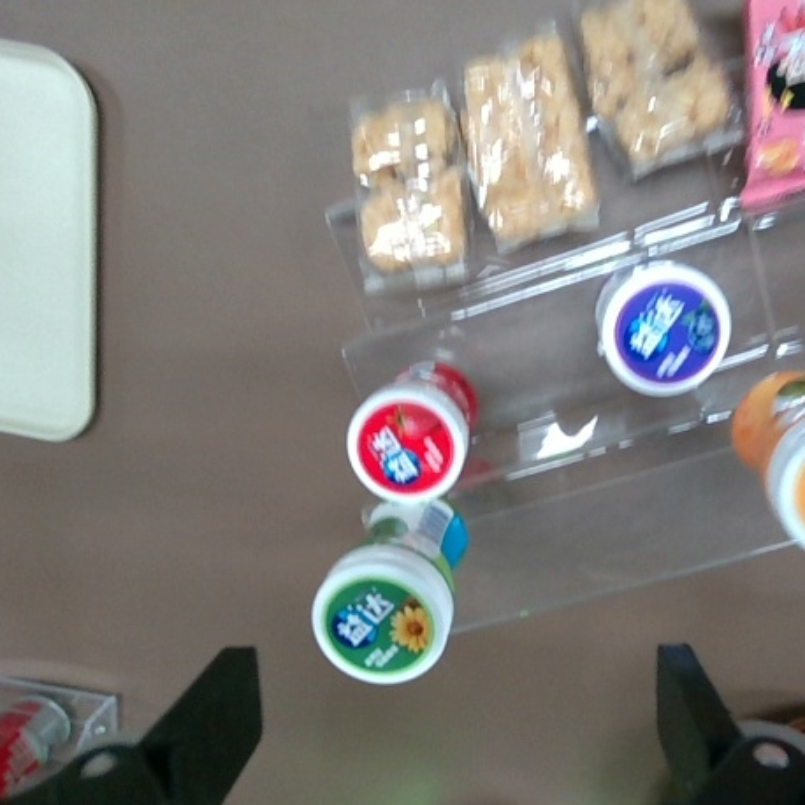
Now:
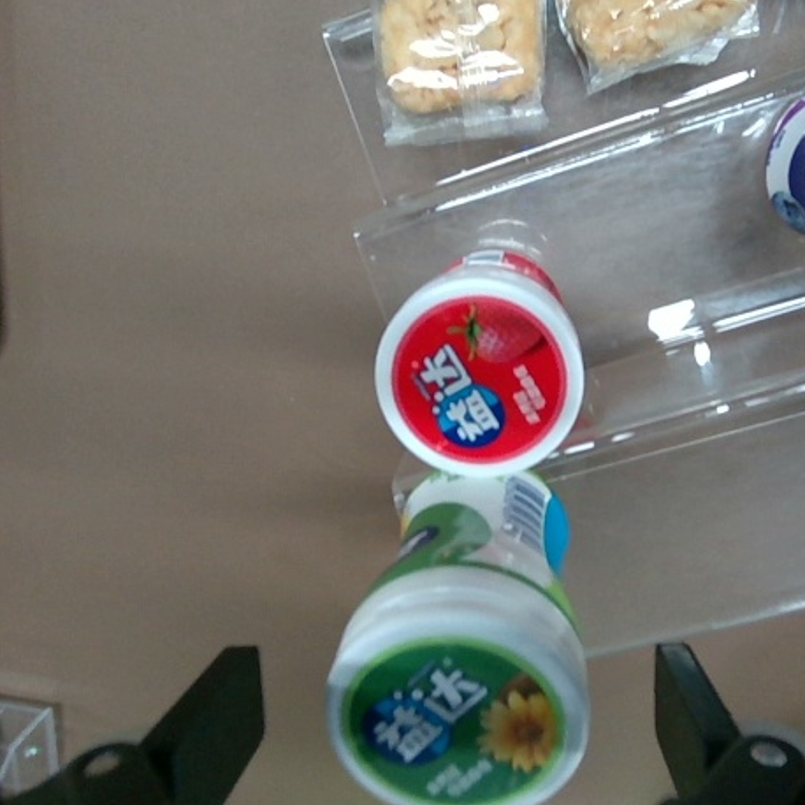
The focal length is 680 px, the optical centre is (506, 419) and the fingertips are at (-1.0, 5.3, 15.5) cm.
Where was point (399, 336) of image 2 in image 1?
[360, 422]
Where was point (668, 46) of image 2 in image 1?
[544, 229]
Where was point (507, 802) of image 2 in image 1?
[406, 670]
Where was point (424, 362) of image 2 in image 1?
[374, 437]
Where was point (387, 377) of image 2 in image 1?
[354, 445]
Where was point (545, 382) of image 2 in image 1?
[442, 447]
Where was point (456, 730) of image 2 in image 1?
[379, 628]
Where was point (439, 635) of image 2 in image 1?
[369, 575]
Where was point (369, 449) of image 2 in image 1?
[350, 488]
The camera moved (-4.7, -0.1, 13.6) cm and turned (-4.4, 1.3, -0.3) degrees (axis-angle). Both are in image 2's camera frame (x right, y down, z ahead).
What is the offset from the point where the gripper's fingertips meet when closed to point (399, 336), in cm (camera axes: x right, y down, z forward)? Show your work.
Same point in image 1: (360, 422)
Lens distortion: small
With the camera's turn undone = (360, 422) rotated by (4.4, -1.3, 0.3) degrees = (343, 369)
Shift in x = 343 - 399 = -56 px
Pixels from centre = 343 - 506 = -163 px
Depth = (focal length · move right - pixels from centre · move ahead) / shift = (680 · (-4.7) - (-163) · 13.6) / (-56) = (-3196 - (-2216.8)) / (-56) = -979.2 / (-56) = 17.5 cm
Right of the camera = (x - centre x) · depth / focal length = (399 - 506) · 17.5 / 680 = -2.8 cm
Down from the camera = (y - centre y) · depth / focal length = (336 - 419) · 17.5 / 680 = -2.1 cm
Offset = (right, down, depth) - fingertips = (-2.8, -2.1, 17.5) - (-1.0, 5.3, 15.5) = (-1.8, -7.4, 2.0) cm
Is that point where the fingertips would close? no
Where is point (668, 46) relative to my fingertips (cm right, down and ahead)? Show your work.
Same point in image 1: (544, 229)
Lens distortion: small
With the camera's turn undone = (544, 229) rotated by (4.4, -1.3, 0.3) degrees = (530, 172)
Shift in x = 530 - 668 = -138 px
Pixels from centre = 530 - 506 = 24 px
Depth = (focal length · move right - pixels from centre · move ahead) / shift = (680 · (-4.7) - 24 · 13.6) / (-138) = (-3196 - 326.4) / (-138) = -3522.4 / (-138) = 25.5 cm
Right of the camera ≈ 6.2 cm
Down from the camera ≈ -14.1 cm
Offset = (right, down, depth) - fingertips = (6.2, -14.1, 25.5) - (-1.0, 5.3, 15.5) = (7.2, -19.4, 10.0) cm
Is that point where the fingertips would close? no
